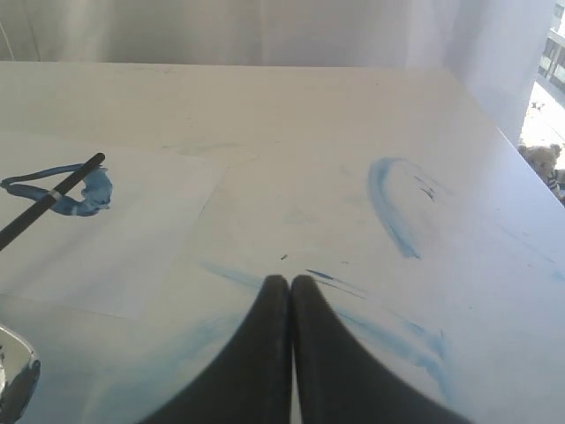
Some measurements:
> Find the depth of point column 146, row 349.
288 mm
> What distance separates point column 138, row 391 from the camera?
264 mm
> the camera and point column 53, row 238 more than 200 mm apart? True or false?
true
